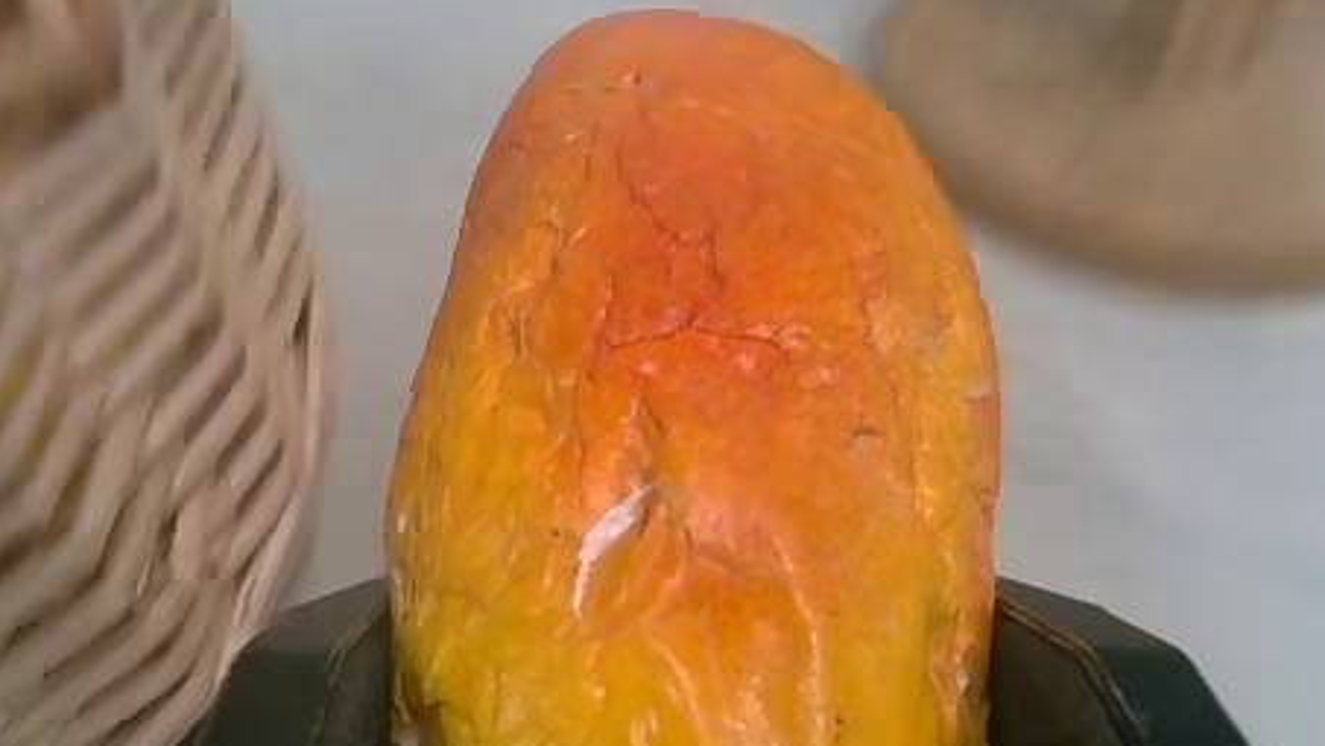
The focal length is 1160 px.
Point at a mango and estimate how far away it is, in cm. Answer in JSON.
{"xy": [691, 592], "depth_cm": 7.0}
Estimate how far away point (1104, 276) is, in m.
0.233
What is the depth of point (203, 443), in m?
0.135
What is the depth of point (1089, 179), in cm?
24.0
